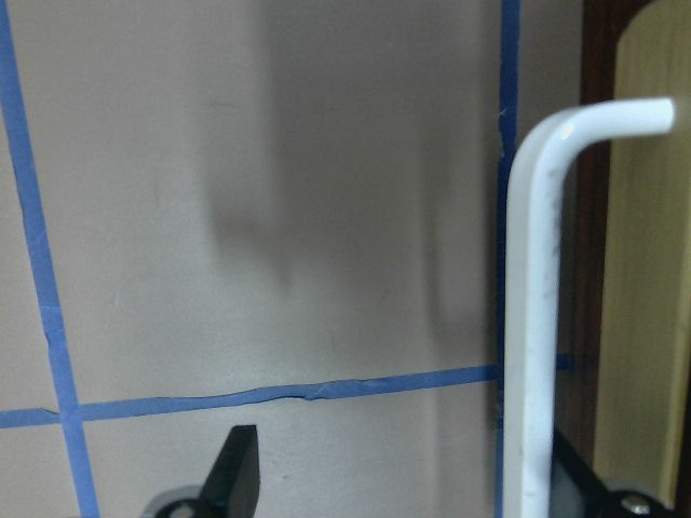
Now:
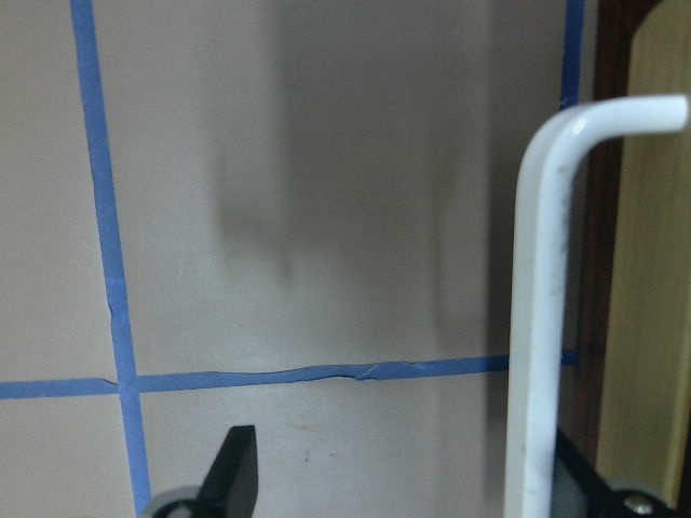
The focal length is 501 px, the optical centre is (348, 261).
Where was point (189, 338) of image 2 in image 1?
[131, 364]
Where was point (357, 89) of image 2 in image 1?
[291, 104]
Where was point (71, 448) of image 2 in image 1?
[15, 480]
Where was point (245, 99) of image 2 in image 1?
[175, 119]
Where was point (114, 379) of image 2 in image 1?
[56, 408]
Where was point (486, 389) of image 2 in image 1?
[440, 404]
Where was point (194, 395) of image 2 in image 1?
[140, 422]
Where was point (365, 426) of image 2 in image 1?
[319, 446]
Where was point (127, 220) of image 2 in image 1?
[60, 246]
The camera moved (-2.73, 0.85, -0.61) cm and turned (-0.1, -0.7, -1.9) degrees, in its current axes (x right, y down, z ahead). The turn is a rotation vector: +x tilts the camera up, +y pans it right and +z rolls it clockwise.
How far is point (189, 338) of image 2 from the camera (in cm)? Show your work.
In image 1: (131, 364)
Lens distortion: small
Without the rotation = (131, 364) rotated by (0.1, 0.7, 1.9) degrees = (135, 355)
Parallax in x = 135 - 189 = -54 px
Pixels from centre = 135 - 348 = -213 px
Depth = (focal length * move right - pixels from centre * move ahead) / parallax = (501 * (-2.73) - (-213) * (-0.61)) / (-54) = (-1367.73 - 129.93) / (-54) = -1497.66 / (-54) = 27.7 cm
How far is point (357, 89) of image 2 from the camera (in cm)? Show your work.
In image 1: (291, 104)
Lens distortion: small
Without the rotation = (291, 104) rotated by (0.1, 0.7, 1.9) degrees = (302, 102)
Parallax in x = 302 - 357 = -55 px
Pixels from centre = 302 - 348 = -46 px
Depth = (focal length * move right - pixels from centre * move ahead) / parallax = (501 * (-2.73) - (-46) * (-0.61)) / (-55) = (-1367.73 - 28.06) / (-55) = -1395.79 / (-55) = 25.4 cm
